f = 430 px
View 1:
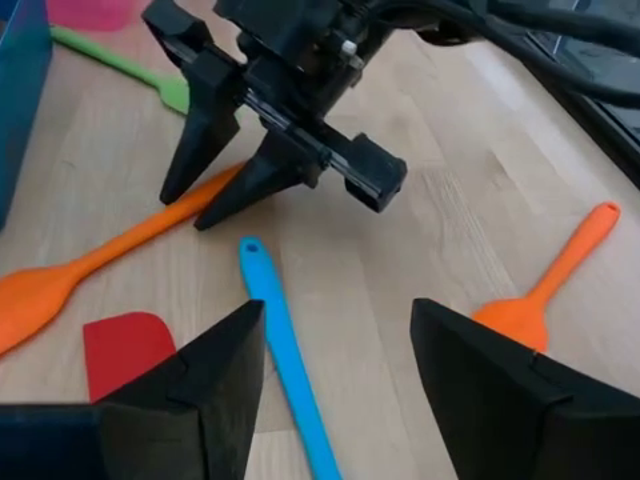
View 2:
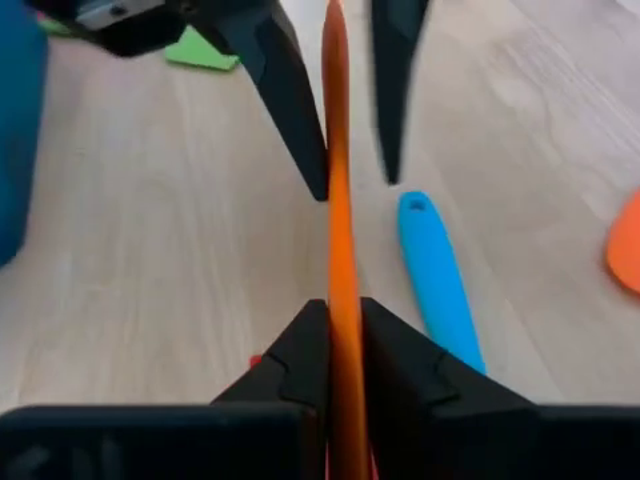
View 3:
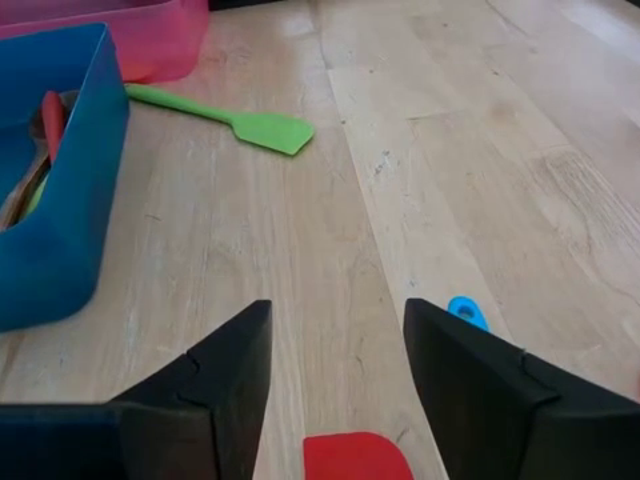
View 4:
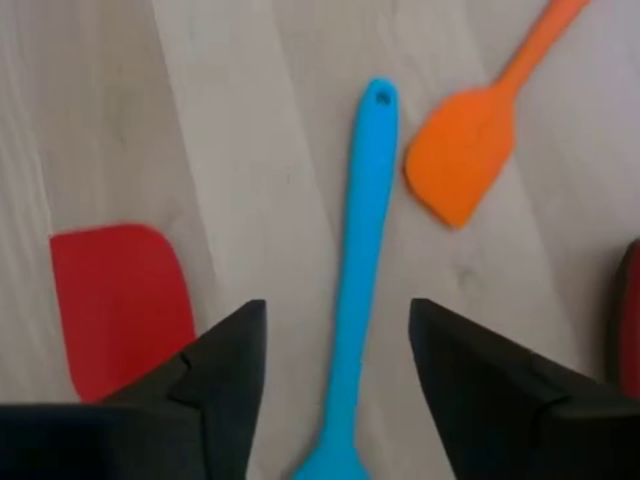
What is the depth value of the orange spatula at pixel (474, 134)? Along the camera's viewing axis, the orange spatula at pixel (474, 134) is 7.5 inches out.
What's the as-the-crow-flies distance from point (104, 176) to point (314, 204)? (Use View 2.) The distance from point (104, 176) to point (314, 204) is 4.7 inches.
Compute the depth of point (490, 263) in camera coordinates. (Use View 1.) The range from the camera to point (490, 263) is 10.9 inches.
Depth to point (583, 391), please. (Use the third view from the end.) The z-distance from the camera to point (583, 391) is 5.3 inches.
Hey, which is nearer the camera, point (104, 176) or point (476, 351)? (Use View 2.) Weighing point (104, 176) against point (476, 351) for camera distance, the nearer is point (476, 351).
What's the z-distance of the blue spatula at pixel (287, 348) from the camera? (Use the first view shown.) The distance from the camera to the blue spatula at pixel (287, 348) is 8.0 inches.
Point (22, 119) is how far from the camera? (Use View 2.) From where the picture was taken, point (22, 119) is about 9.4 inches away.
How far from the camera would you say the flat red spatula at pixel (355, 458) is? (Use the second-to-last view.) The flat red spatula at pixel (355, 458) lies at roughly 6.3 inches from the camera.
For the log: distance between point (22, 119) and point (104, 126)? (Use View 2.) As the crow flies, point (22, 119) to point (104, 126) is 1.7 inches.
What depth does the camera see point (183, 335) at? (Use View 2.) Measured from the camera, point (183, 335) is 6.4 inches away.
